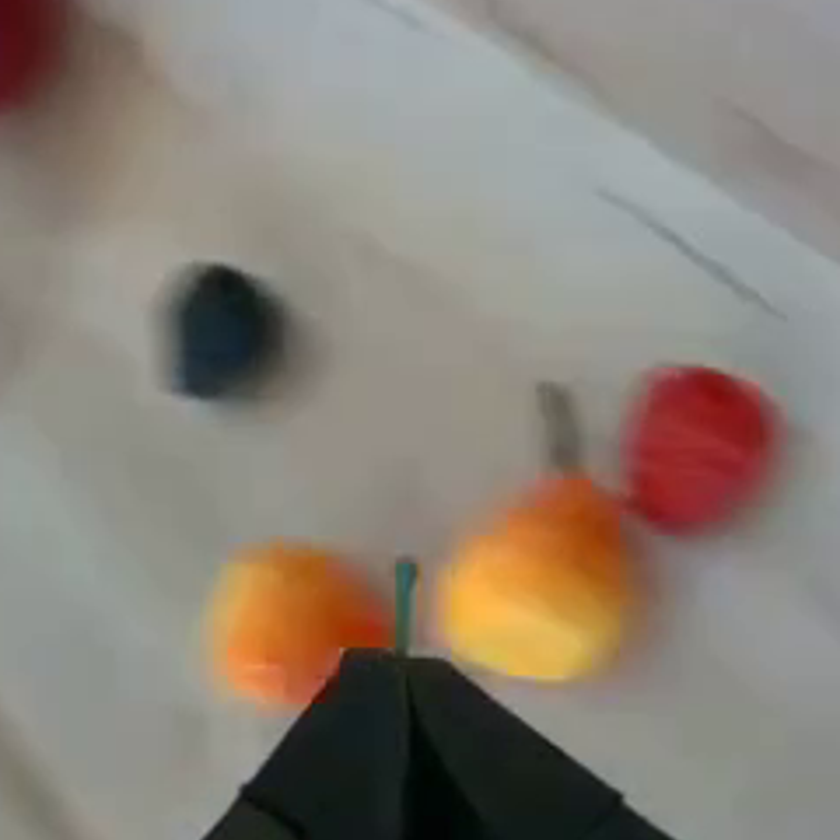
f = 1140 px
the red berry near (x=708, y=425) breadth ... 2.1cm
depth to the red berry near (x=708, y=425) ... 17.2cm
